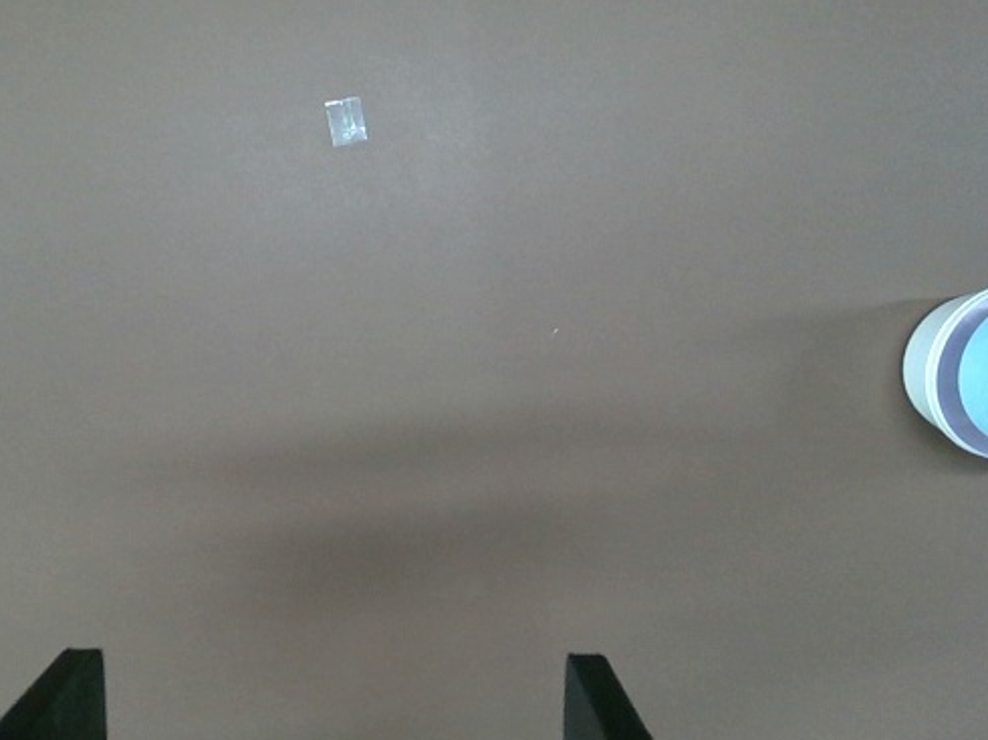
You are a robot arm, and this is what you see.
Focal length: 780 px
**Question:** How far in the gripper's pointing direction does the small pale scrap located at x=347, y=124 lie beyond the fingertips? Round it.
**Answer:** 0.38m

